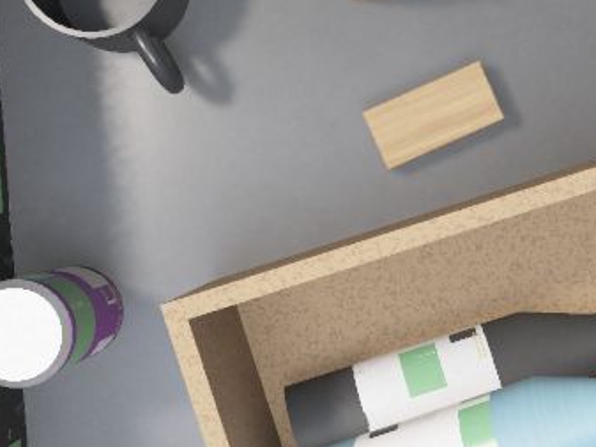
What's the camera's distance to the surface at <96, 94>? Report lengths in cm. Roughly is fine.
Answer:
The camera is 84 cm from the surface at <96, 94>.
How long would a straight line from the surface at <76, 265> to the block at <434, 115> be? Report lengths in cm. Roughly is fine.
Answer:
Approximately 22 cm.
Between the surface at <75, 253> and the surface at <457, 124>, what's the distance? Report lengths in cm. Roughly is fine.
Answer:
approx 23 cm
